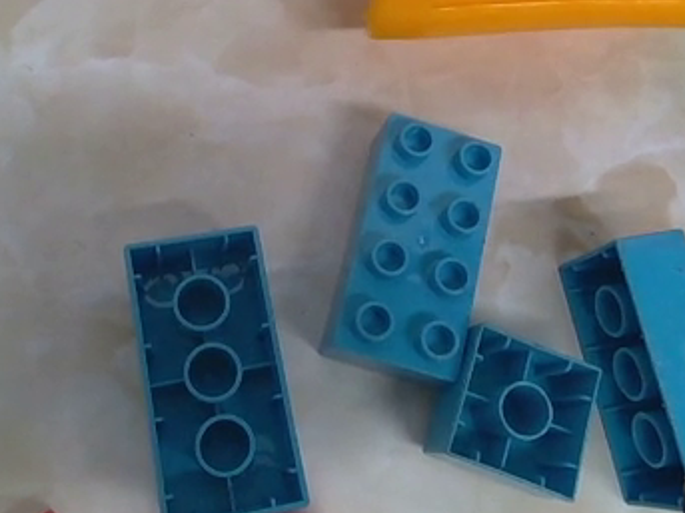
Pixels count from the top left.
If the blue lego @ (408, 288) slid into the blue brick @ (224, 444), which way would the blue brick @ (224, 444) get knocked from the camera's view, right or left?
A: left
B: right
A
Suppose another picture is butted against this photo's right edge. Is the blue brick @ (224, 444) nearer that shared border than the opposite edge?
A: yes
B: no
B
